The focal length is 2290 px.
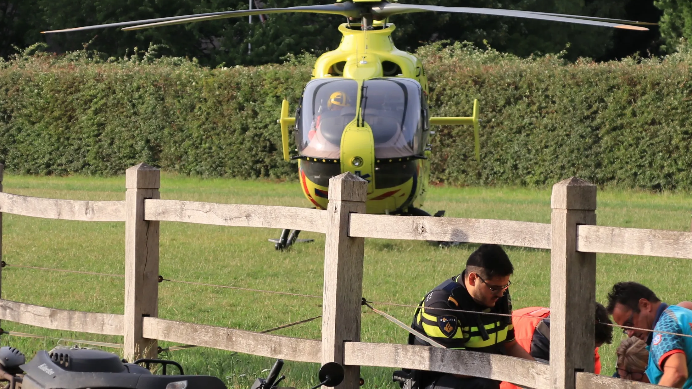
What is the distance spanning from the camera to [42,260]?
2929cm

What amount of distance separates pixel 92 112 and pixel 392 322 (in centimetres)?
4418

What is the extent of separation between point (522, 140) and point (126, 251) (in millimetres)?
40755

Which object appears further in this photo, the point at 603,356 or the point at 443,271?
the point at 443,271

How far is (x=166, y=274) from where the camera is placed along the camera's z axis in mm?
27135

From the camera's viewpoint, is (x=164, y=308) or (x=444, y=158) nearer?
(x=164, y=308)

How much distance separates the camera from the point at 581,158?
174 ft

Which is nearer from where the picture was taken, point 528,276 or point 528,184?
point 528,276

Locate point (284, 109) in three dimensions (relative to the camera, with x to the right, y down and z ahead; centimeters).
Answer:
(-87, -120, 3229)

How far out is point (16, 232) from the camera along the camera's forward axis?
117 feet

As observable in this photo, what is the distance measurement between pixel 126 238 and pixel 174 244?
19.0 metres

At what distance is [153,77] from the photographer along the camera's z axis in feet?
202

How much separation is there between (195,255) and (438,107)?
81.9 ft

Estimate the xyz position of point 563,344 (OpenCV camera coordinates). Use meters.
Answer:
(1.02, 0.71, 10.83)

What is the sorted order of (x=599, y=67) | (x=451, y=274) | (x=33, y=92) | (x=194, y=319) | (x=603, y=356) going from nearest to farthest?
(x=603, y=356) < (x=194, y=319) < (x=451, y=274) < (x=599, y=67) < (x=33, y=92)

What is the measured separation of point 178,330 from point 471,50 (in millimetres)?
50940

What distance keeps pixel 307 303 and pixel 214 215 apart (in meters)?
10.1

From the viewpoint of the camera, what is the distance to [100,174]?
63802mm

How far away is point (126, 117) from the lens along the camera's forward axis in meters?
62.5

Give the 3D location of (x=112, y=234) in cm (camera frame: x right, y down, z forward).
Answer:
(-355, 61, 3479)

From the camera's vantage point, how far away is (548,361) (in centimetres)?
1148

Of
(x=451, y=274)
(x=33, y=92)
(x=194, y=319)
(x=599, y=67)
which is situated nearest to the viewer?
(x=194, y=319)

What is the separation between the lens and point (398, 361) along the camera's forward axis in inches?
471
